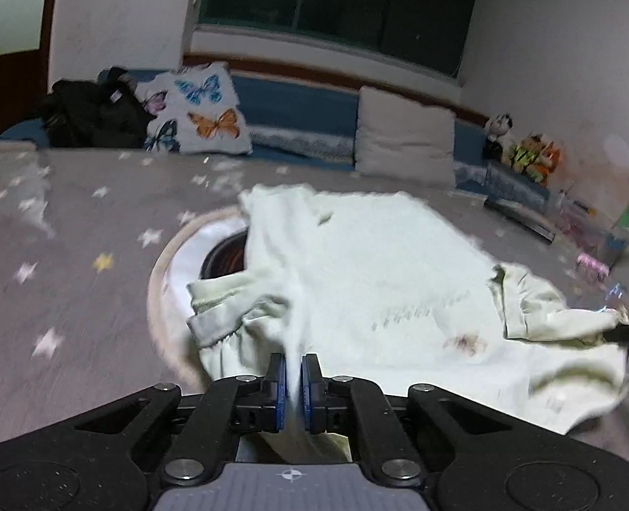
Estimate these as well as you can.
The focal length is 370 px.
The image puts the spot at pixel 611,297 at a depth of 486 millimetres.
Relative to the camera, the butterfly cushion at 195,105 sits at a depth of 1504 millimetres.
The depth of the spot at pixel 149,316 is 257 millimetres.
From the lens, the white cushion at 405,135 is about 1880 millimetres away.
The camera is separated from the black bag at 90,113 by 1234 millimetres.
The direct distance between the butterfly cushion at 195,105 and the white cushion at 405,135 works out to 1078 millimetres.
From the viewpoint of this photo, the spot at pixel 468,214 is 627 millimetres away.
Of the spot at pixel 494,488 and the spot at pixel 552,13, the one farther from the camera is the spot at pixel 552,13.
